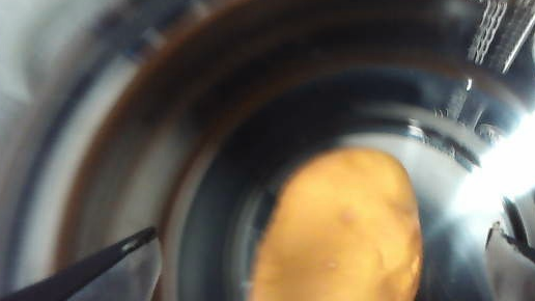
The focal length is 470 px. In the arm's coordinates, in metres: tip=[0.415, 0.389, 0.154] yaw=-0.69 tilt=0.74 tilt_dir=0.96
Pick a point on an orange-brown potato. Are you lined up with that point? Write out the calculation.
Orange-brown potato: at (337, 256)
Going straight down, the gripper lands at: (327, 250)
Error right in the picture ≈ 0.003 m
Error up in the picture ≈ -0.002 m
Picture right, in the arm's axes = (cos(yaw), sin(yaw)) = (cos(-0.69), sin(-0.69)) = (0.771, -0.637)
Picture up, in the arm's axes = (-sin(yaw), cos(yaw)) = (0.637, 0.771)
Move = error right · picture right + error up · picture up = 0.003 · (0.771, -0.637) + (-0.002) · (0.637, 0.771) = (0.001, -0.003) m
Target = tip + move = (0.415, 0.389) + (0.001, -0.003) = (0.416, 0.386) m
Length of the move = √(0.001² + (-0.003)²) = 0.003 m
Lined up (within 0.02 m)? 0.003 < 0.02, so yes
